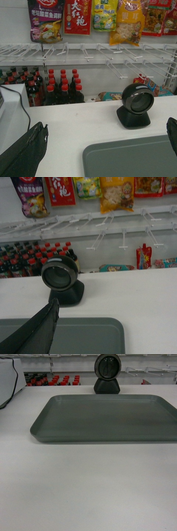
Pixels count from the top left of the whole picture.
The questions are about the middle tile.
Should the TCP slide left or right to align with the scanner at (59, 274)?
left

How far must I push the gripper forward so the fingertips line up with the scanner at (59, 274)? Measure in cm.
24.3 cm

